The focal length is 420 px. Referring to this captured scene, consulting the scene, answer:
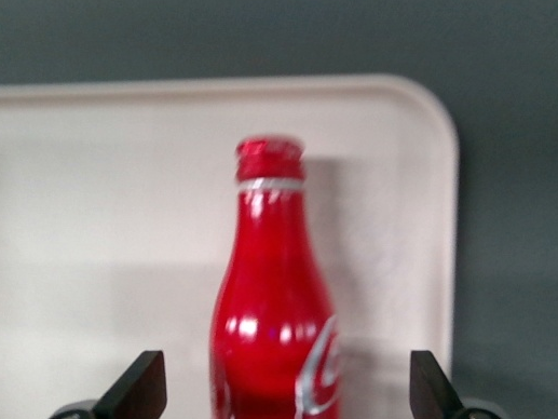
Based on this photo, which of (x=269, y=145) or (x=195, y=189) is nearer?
(x=269, y=145)

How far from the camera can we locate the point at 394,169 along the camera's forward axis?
19.5cm

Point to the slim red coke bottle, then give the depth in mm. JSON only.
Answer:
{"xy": [273, 324], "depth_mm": 165}

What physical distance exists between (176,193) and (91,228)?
0.175 feet

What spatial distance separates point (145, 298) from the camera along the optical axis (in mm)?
223

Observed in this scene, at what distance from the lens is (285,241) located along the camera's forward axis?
17.6 cm

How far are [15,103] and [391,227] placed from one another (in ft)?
0.734

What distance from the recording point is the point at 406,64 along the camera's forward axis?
0.200 m

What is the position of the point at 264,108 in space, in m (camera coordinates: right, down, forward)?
(-0.007, -0.052, 0.214)

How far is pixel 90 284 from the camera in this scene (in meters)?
0.232

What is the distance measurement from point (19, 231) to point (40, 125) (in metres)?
0.061

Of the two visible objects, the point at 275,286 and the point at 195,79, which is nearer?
the point at 275,286

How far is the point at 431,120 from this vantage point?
7.49 inches

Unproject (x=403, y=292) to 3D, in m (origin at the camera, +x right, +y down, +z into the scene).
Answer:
(0.058, 0.038, 0.189)

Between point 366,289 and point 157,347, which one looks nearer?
point 366,289

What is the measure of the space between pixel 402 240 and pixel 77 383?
18.8 centimetres

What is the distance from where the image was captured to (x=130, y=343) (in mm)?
224

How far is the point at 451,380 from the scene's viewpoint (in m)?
0.183
